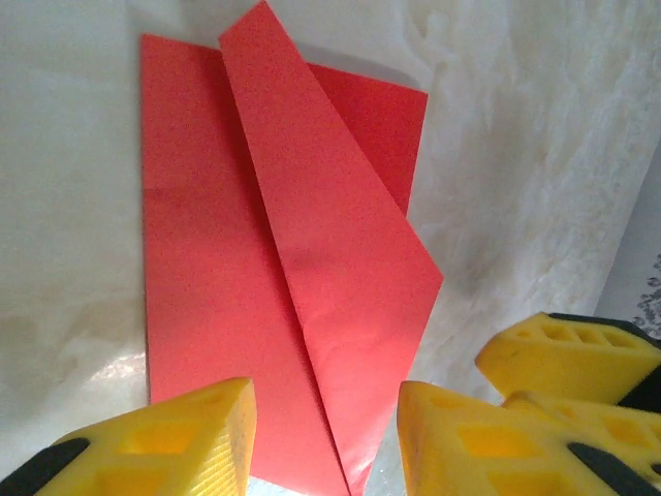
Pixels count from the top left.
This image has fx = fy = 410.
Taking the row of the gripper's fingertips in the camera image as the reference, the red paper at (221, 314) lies above it.
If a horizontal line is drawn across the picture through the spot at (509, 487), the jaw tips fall above it.
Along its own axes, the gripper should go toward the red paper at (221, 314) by 2.9 cm left and 0.6 cm up.
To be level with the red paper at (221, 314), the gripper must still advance 2.5 cm.
